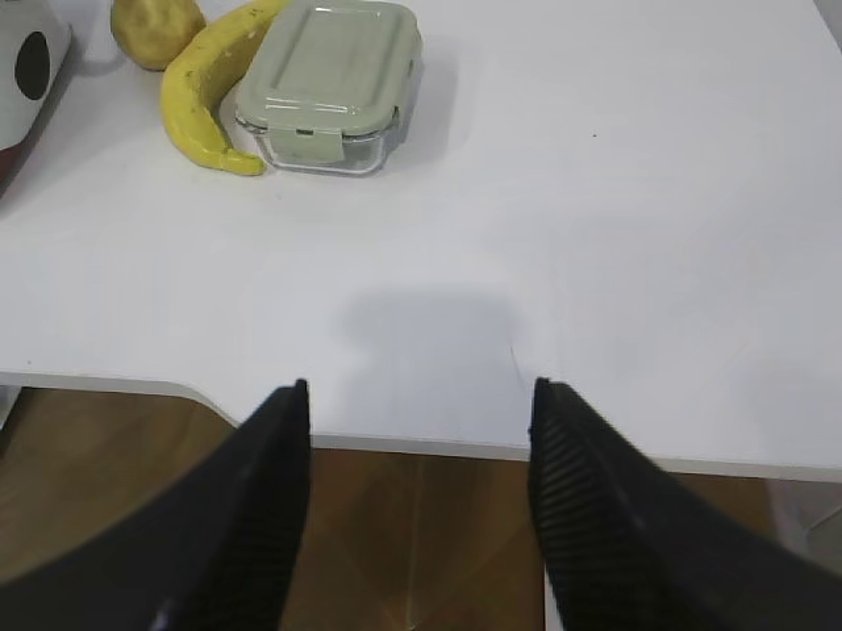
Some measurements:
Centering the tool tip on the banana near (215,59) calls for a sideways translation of 13.8 centimetres to the left.
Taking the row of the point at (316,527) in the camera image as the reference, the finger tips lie above it.
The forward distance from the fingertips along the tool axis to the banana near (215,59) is 39.9 centimetres.
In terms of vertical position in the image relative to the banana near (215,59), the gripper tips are further down.
